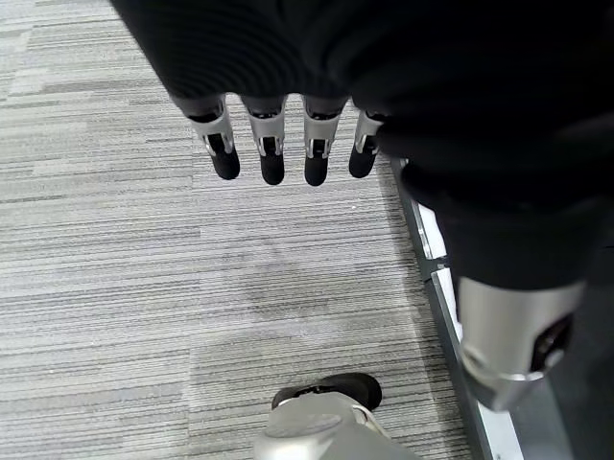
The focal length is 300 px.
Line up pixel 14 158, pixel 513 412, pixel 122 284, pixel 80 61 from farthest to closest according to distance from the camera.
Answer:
pixel 80 61, pixel 14 158, pixel 122 284, pixel 513 412

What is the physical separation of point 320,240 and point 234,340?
26.3cm

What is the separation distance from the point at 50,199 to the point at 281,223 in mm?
497

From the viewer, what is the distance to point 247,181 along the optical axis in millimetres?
687

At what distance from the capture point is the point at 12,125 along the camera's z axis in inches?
27.99

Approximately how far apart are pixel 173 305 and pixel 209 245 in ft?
0.44

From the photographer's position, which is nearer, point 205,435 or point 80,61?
point 205,435

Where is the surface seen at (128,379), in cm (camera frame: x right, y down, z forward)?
(-32.2, 23.2, 52.2)

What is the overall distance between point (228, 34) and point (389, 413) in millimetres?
594

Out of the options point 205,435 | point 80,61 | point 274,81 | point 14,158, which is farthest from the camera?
point 80,61

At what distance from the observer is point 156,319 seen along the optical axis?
562mm

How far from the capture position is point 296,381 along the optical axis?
535 mm

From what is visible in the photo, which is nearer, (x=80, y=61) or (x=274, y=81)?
(x=274, y=81)

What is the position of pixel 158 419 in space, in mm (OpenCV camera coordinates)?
(-259, 290, 503)

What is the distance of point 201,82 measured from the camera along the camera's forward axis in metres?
0.07

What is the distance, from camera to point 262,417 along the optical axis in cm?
51.2

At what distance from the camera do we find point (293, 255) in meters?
0.62

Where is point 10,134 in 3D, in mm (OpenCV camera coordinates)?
(-718, -266, 701)

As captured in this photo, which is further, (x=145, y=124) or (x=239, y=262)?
(x=145, y=124)

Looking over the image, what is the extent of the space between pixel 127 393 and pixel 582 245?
2.097ft

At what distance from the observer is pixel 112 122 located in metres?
0.73

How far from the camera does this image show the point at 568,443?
386mm

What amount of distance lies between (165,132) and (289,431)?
727 mm
